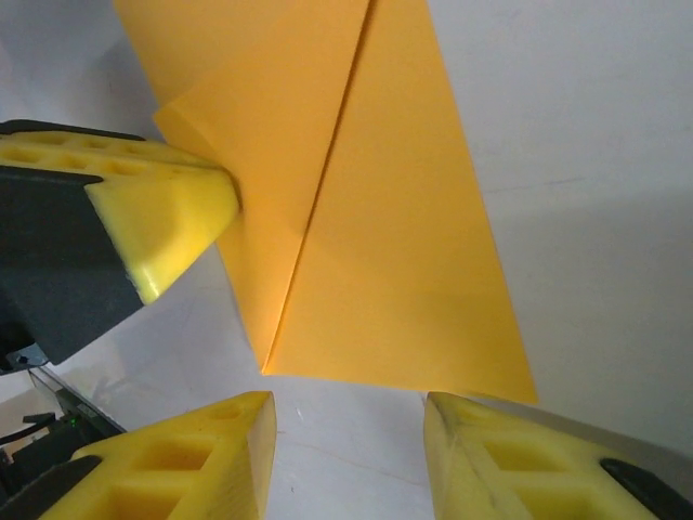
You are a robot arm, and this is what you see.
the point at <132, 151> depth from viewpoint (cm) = 13.2
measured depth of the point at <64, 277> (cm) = 10.7
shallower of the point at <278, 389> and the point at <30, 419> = point at <278, 389>
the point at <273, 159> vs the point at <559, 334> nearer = point at <559, 334>
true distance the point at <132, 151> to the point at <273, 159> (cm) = 5.0
